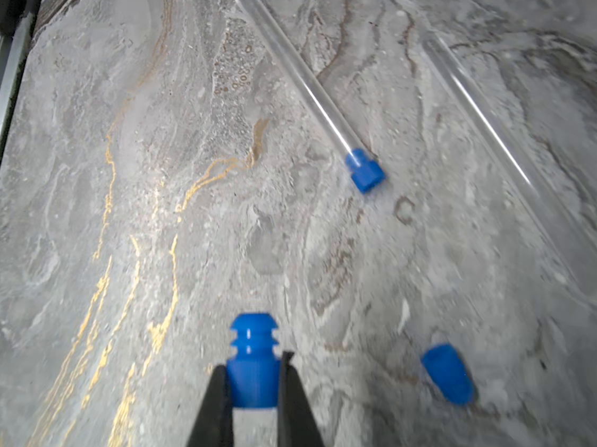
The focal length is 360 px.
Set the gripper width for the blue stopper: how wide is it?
1.3 centimetres
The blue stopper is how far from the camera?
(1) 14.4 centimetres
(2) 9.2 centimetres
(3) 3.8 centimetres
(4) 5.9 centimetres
(2)
